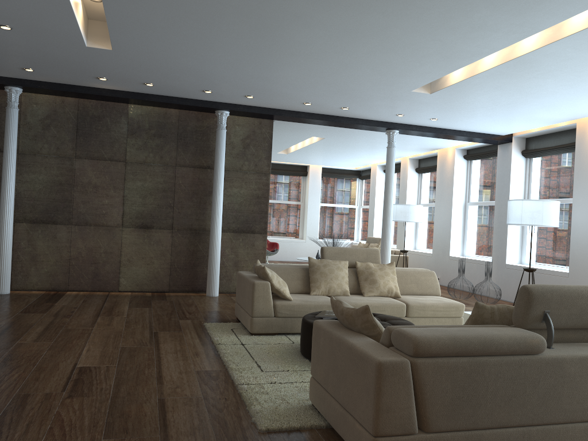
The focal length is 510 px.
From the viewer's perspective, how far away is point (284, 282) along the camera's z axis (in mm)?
5571

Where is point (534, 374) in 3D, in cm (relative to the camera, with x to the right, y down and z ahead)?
(128, 82, 270)

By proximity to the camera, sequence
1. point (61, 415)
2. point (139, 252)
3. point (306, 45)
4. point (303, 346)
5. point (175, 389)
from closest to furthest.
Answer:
point (61, 415), point (175, 389), point (303, 346), point (306, 45), point (139, 252)

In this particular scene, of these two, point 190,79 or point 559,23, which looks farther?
point 190,79

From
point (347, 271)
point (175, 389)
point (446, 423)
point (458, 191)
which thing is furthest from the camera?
point (458, 191)

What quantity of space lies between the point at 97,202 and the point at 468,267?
23.4 ft

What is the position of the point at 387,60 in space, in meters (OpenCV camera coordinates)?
(0.99, -1.70, 5.39)

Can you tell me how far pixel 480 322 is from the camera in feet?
9.98

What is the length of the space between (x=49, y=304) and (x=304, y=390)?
4301mm

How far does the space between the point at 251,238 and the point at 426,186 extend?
606 cm

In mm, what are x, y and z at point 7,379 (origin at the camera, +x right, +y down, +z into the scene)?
(-2033, 1132, 3617)

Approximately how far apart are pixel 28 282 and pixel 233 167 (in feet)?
11.5

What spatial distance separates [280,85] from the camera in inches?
261

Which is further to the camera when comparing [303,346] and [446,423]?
[303,346]

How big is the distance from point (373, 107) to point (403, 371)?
567cm

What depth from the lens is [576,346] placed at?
2.99 metres

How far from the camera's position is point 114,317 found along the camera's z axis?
593cm

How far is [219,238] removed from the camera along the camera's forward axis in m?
7.95

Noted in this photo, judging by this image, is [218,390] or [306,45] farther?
[306,45]

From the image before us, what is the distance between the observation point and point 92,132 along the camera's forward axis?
303 inches

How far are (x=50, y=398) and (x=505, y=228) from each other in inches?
323

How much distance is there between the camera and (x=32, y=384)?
355 cm

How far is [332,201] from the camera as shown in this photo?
53.8 ft
